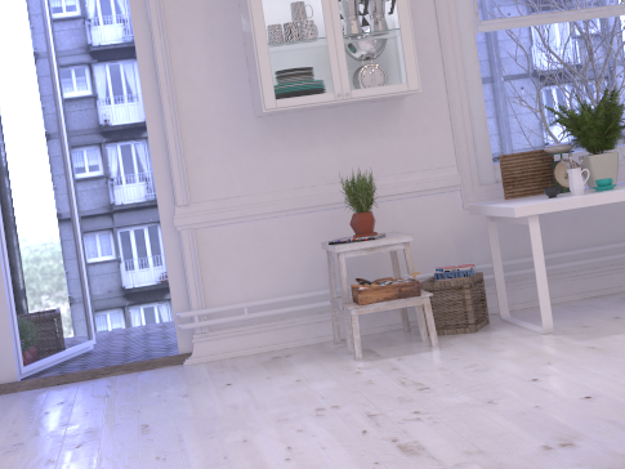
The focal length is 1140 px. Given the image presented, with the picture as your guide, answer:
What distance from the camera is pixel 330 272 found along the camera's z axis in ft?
19.5

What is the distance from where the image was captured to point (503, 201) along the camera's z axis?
584 cm

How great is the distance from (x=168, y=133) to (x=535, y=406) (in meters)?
2.76

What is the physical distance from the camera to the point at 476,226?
6.28m

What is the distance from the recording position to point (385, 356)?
17.7 ft

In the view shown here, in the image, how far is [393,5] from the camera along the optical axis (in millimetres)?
5764

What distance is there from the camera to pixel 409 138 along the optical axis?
621 cm

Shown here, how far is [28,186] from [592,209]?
3.17 metres

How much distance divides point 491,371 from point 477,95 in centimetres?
209

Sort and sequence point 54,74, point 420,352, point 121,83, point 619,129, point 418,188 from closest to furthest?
point 420,352 < point 619,129 < point 418,188 < point 54,74 < point 121,83

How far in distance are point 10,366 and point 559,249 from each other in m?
3.02

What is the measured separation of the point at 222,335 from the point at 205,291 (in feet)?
0.81

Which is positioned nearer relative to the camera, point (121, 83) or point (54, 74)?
point (54, 74)

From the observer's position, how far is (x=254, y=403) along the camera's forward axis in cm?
474

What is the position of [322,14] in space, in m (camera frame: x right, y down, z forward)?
(0.05, -1.11, 5.71)

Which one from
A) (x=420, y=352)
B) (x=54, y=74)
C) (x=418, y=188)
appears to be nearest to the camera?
(x=420, y=352)

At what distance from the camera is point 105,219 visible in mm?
9264

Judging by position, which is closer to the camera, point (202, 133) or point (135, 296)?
point (202, 133)

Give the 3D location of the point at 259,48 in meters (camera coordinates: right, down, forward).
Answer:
(-0.26, -0.93, 5.67)

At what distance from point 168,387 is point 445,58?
2.32 metres

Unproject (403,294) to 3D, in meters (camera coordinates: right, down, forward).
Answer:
(0.43, 0.28, 5.42)

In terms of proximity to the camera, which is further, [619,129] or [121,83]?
[121,83]

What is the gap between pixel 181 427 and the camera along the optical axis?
4504mm
